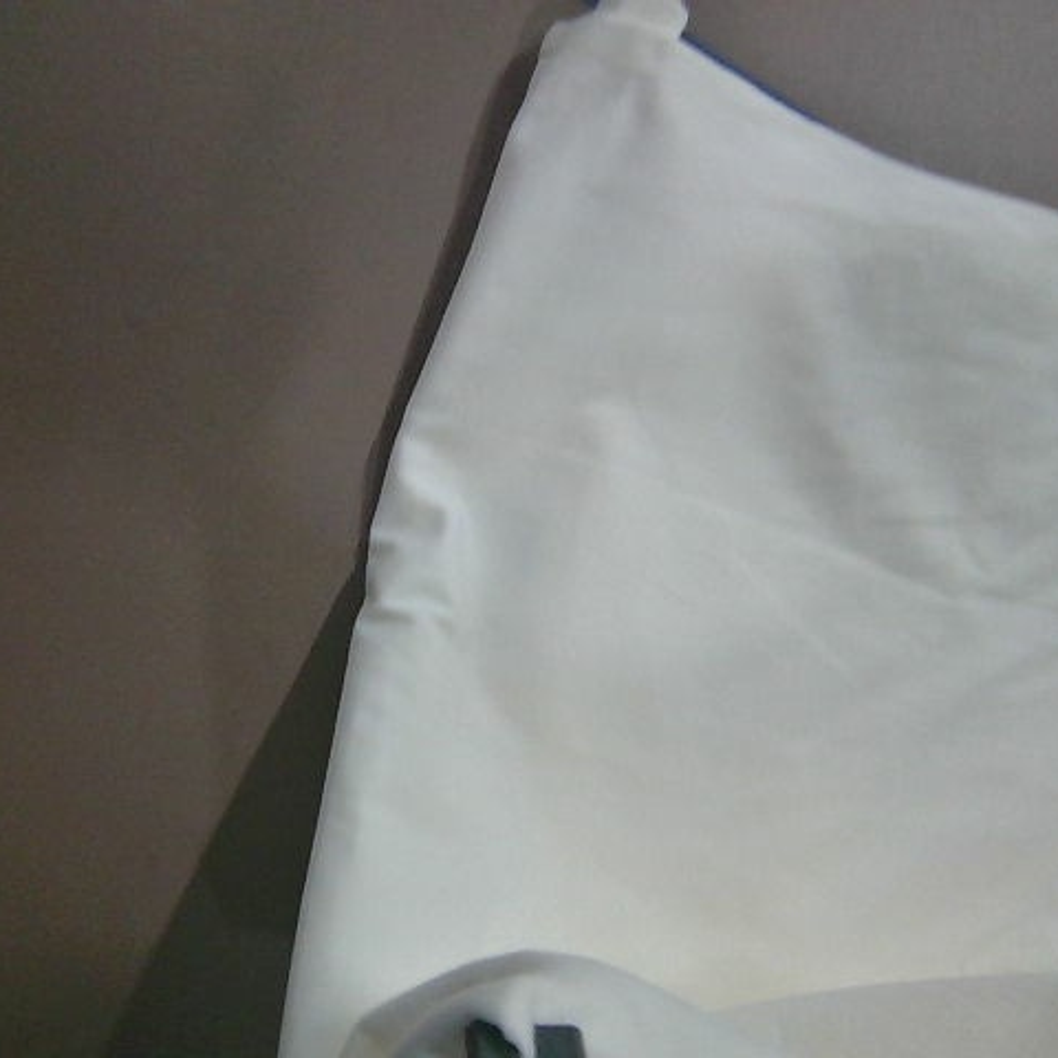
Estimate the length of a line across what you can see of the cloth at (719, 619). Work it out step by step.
Physical size ~ 30.5 cm
Edges: (719, 69), (719, 1008)
Size in pixels = 1008 - 69 = 939 px
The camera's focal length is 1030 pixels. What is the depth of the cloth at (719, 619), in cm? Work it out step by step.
Depth = focal length * physical size / size in pixels = 1030 * 30.5 / 939 = 33.5 cm
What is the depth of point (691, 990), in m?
0.326
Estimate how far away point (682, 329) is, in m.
0.336
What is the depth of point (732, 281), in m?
0.339
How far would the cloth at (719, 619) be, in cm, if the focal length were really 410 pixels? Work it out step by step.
Depth = focal length * physical size / size in pixels = 410 * 30.5 / 939 = 13.3 cm
